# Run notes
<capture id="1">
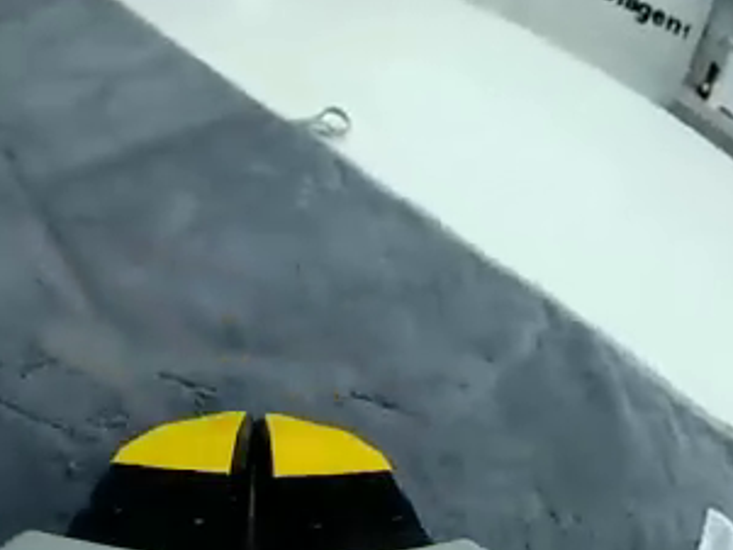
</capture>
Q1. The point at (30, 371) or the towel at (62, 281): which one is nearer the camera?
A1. the point at (30, 371)

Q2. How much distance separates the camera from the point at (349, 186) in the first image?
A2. 27.6 cm

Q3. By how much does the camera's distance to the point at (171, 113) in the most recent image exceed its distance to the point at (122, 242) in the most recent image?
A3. 8.7 cm

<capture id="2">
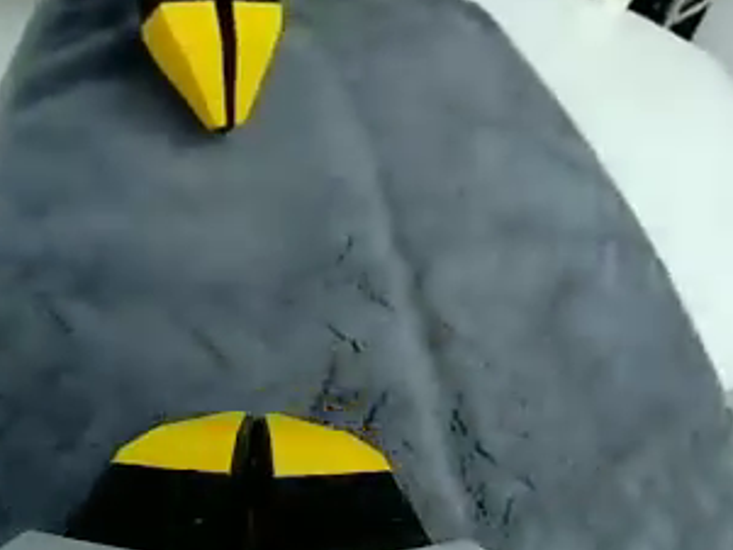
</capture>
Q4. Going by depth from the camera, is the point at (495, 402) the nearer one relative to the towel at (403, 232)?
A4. yes

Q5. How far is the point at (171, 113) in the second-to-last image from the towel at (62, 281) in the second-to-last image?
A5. 15.1 cm

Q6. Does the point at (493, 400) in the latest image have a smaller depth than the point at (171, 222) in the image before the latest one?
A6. yes

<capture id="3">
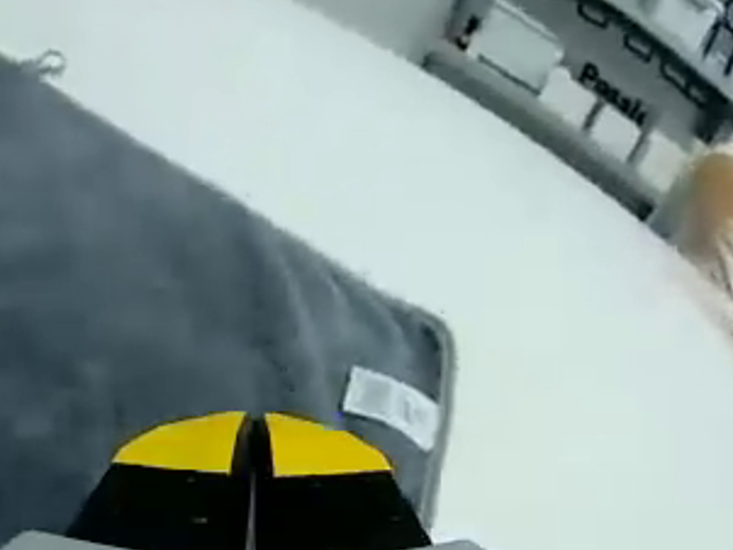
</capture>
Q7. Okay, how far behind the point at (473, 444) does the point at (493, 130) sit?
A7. 59.9 cm

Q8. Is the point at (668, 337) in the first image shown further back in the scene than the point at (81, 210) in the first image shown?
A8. yes

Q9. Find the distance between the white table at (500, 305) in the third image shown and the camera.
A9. 39.3 cm

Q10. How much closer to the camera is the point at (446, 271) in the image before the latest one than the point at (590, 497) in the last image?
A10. 8.4 cm

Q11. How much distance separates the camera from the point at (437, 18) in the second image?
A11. 34.0 cm

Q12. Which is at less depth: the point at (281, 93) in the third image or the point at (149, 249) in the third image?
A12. the point at (149, 249) in the third image

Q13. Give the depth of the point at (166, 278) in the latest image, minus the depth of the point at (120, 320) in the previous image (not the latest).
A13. 9.6 cm

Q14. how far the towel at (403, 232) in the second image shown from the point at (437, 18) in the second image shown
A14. 22.4 cm

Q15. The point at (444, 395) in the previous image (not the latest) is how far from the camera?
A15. 16.1 cm

